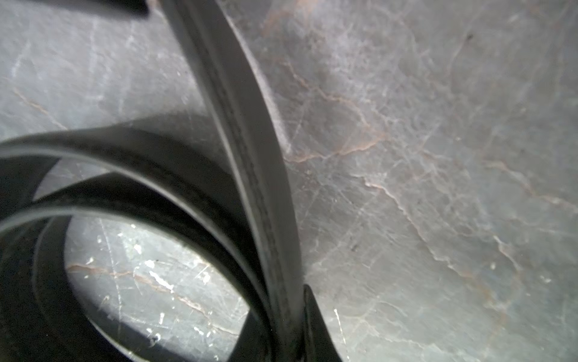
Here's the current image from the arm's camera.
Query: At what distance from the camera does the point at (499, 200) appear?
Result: Roughly 3.2 inches.
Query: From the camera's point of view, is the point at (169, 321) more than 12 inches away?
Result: No.
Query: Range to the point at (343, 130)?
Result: Roughly 3.4 inches.
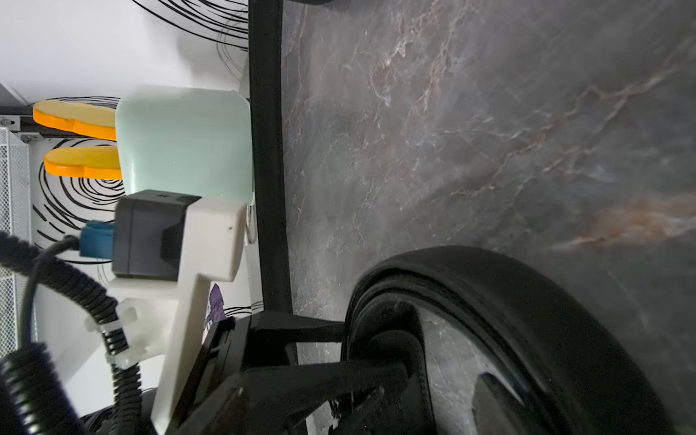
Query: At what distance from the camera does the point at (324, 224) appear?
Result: Roughly 11.5 inches.
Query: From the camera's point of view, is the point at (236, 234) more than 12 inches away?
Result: No.
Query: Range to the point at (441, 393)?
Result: Roughly 7.1 inches.
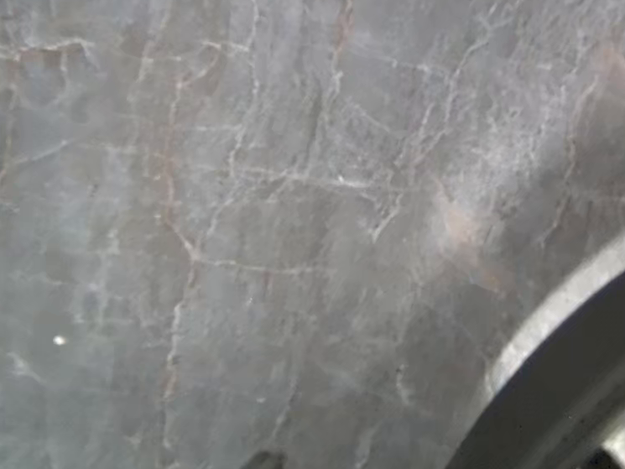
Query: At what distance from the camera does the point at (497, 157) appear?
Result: Roughly 4.6 inches.
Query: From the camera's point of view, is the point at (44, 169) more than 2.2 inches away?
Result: Yes.
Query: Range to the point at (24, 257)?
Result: Roughly 5.4 inches.
